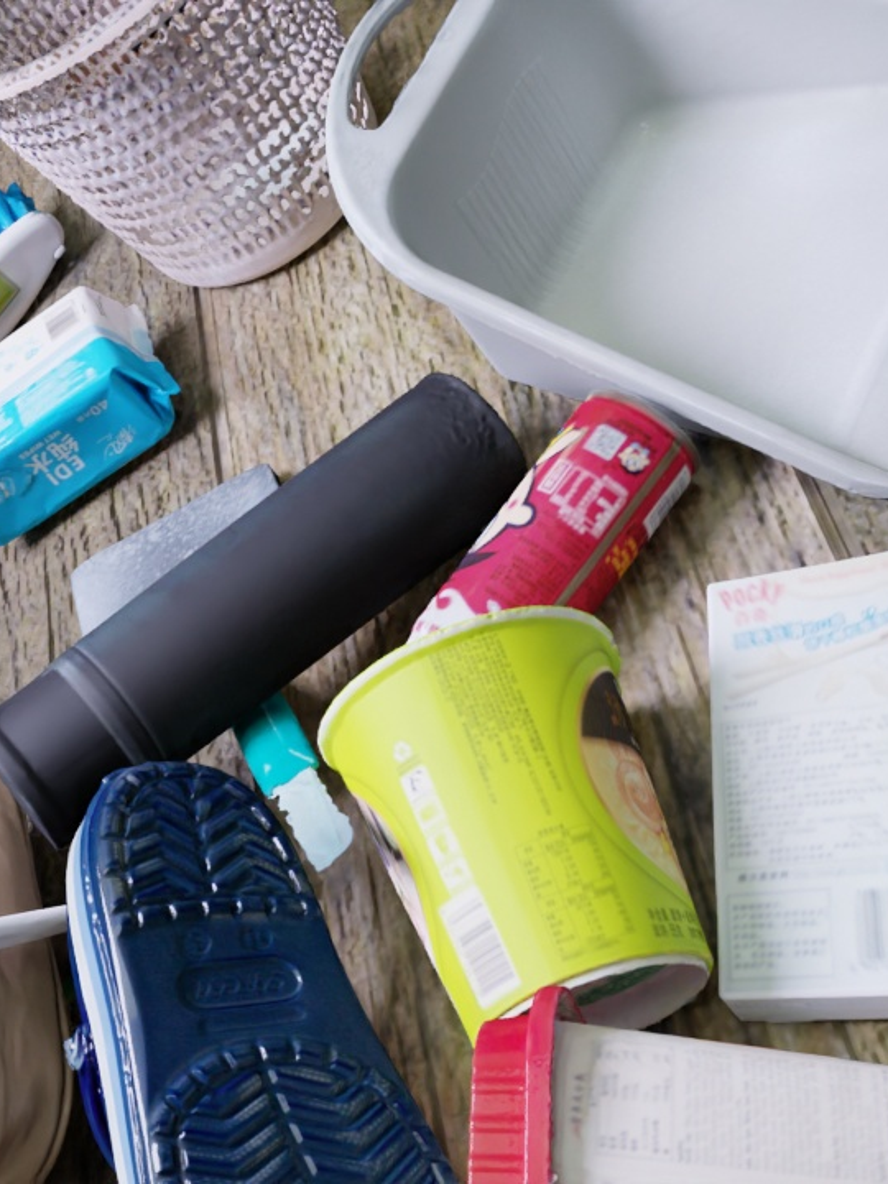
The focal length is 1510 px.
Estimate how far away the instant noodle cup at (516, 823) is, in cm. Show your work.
Endpoints: (496, 612), (627, 1028)
Actual span ≈ 14.7 cm
Span in pixels = √((627 − 496)² + (1028 − 612)²) = 436 px
Depth = focal length × actual span ÷ span in pixels = 1510 × 14.7 ÷ 436 = 50.9 cm
